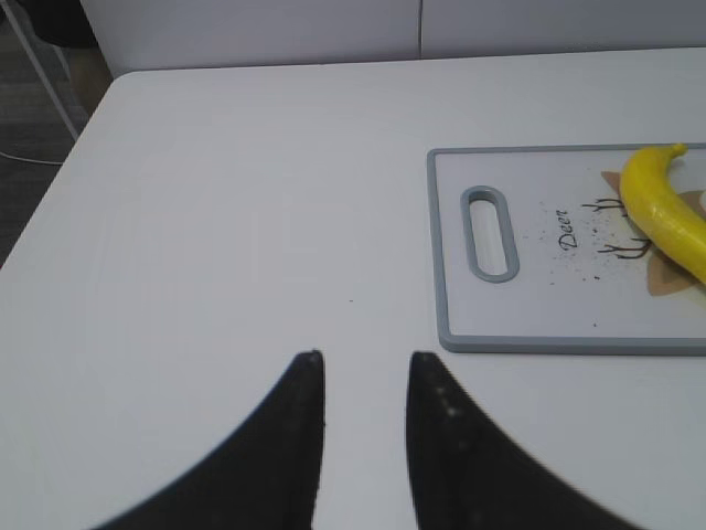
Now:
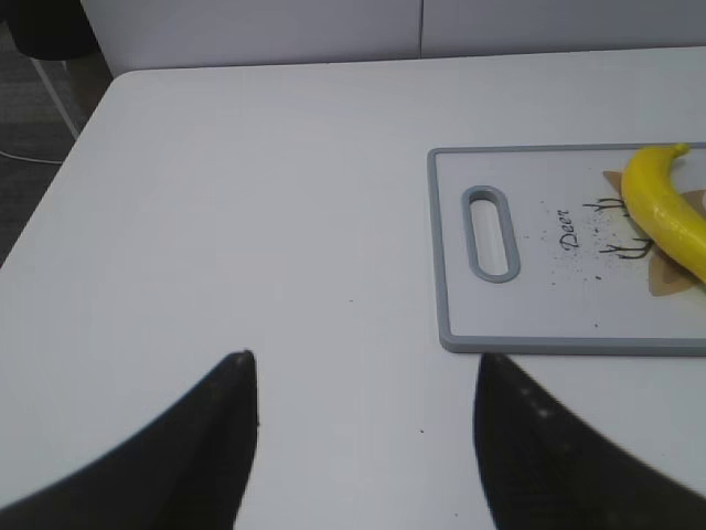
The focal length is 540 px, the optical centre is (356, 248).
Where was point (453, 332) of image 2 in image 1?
[453, 332]
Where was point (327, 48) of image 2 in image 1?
[326, 48]
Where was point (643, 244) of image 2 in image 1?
[642, 244]
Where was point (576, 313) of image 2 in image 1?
[575, 312]
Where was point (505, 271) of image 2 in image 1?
[504, 271]
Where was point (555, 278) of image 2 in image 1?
[554, 278]
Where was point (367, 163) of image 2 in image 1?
[367, 164]
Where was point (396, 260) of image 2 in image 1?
[396, 260]
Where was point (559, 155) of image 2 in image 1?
[558, 155]
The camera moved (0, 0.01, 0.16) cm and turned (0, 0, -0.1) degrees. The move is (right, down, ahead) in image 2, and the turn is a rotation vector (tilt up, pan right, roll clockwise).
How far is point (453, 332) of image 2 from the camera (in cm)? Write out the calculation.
In image 1: (453, 332)
Lens distortion: small
With the camera's turn undone = (453, 332) rotated by (0, 0, 0.1) degrees = (453, 332)
Disparity in x = 453 - 453 = 0 px, too small to triangulate
Estimated depth ≈ 39.3 cm
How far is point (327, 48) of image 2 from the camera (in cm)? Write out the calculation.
In image 1: (326, 48)
Lens distortion: small
With the camera's turn undone = (326, 48) rotated by (0, 0, 0.1) degrees = (326, 48)
Disparity in x = 326 - 327 = -1 px, too small to triangulate
Estimated depth ≈ 66.5 cm
